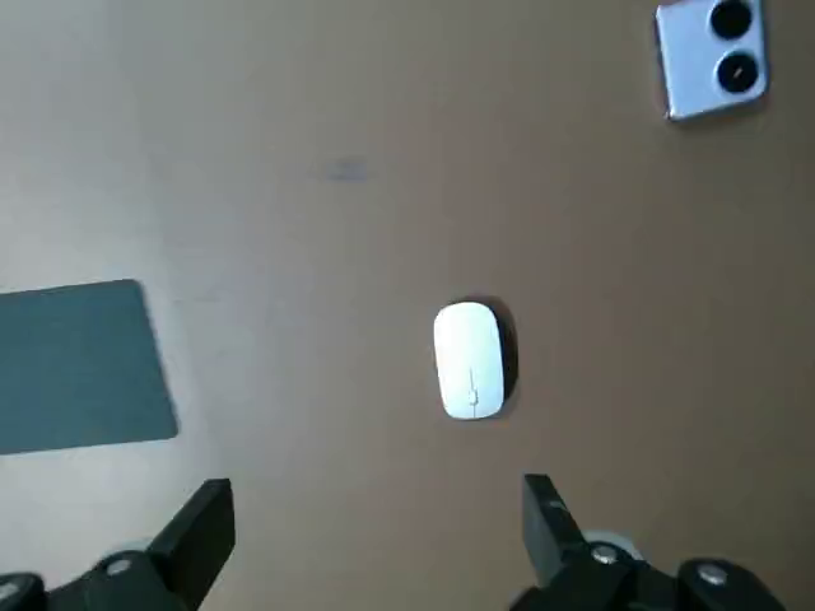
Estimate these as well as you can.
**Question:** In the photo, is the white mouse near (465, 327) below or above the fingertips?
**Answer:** In the photo, the white mouse near (465, 327) is above the fingertips.

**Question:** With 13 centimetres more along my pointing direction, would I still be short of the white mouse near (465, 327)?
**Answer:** Yep.

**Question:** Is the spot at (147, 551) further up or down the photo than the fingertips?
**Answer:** The spot at (147, 551) is further down in the photo.

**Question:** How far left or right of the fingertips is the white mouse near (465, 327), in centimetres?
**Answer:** About 6 centimetres to the right, I think.

